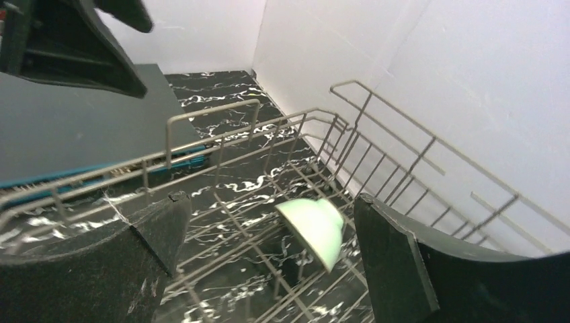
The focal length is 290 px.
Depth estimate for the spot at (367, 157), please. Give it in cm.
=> 59.5 centimeters
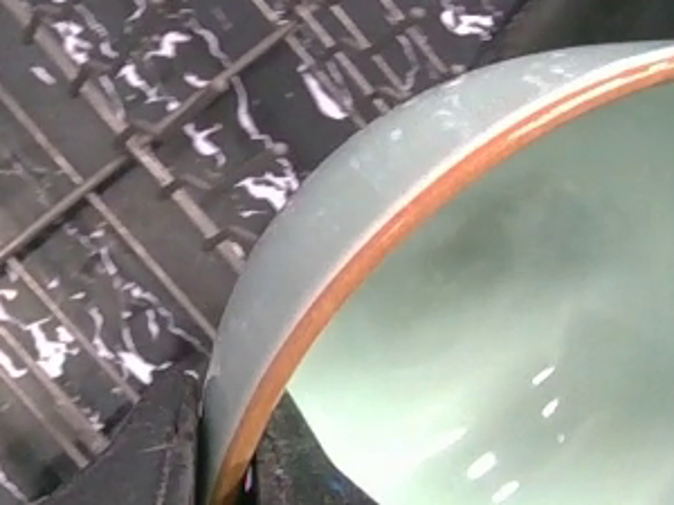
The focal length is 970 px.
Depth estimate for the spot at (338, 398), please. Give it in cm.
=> 16.1 centimeters
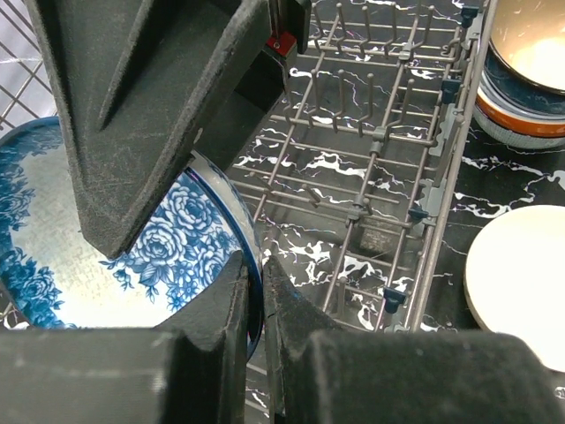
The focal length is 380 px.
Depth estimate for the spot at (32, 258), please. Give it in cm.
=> 16.3 centimeters
